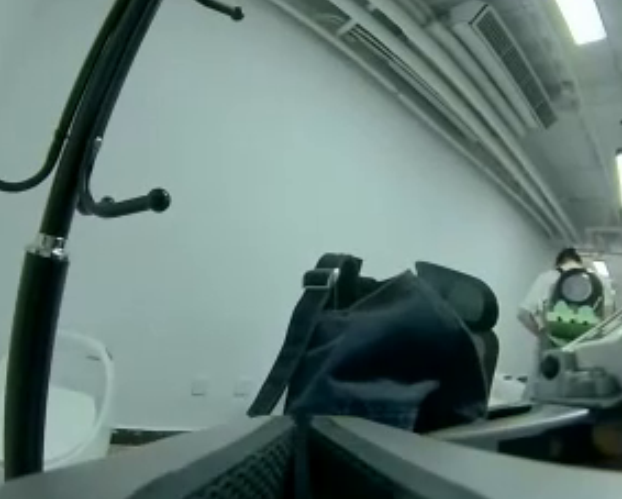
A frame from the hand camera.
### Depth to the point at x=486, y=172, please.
314.9 cm

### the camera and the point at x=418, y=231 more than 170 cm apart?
yes

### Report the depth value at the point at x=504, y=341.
363.2 cm

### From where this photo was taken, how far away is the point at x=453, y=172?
287.0 cm

